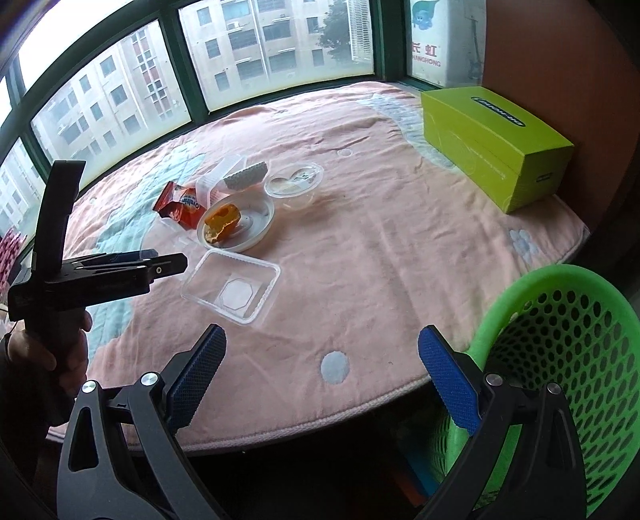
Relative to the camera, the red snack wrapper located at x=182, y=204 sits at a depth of 28.4cm.
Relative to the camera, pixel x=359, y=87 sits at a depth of 59.7cm.
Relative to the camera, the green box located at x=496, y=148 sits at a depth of 20.8cm.
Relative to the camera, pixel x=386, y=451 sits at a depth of 28.4cm.
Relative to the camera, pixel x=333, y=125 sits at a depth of 42.8cm.
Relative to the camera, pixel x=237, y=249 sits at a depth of 24.1cm.
